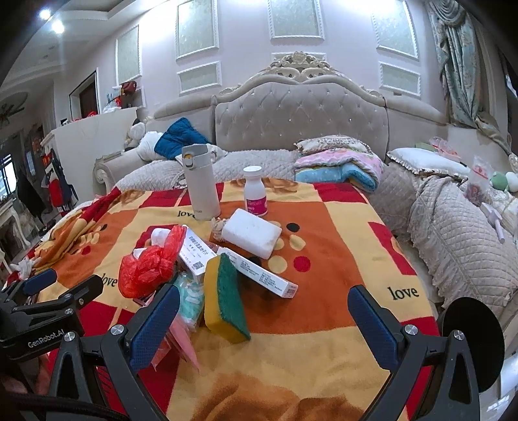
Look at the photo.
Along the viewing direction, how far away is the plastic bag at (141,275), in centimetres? Approximately 21.2 cm.
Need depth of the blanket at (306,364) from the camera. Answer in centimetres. Approximately 17.7 cm.
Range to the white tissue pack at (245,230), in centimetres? Approximately 32.0 cm.
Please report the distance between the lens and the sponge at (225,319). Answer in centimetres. Approximately 17.5 cm.
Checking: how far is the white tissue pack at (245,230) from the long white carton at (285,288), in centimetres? Approximately 12.7 cm.
